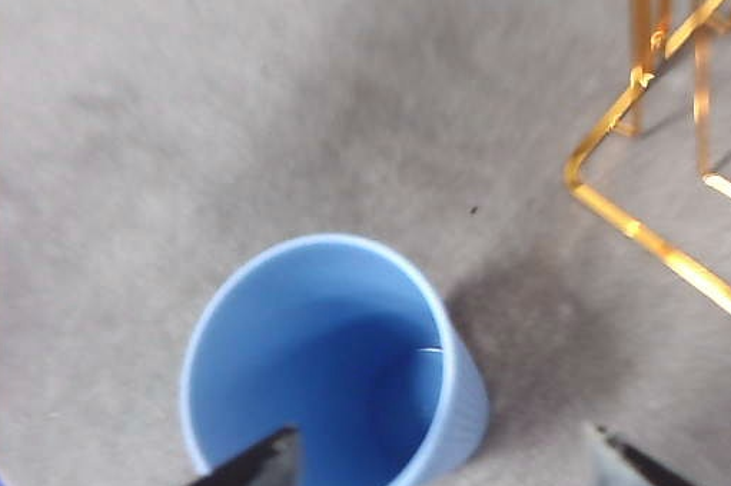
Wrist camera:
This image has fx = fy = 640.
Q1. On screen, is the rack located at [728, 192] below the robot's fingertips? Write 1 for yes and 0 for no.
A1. 0.

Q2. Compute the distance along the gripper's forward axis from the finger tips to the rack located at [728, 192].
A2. Still 14.9 cm.

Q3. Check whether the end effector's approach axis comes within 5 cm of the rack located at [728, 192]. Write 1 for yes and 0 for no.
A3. 0

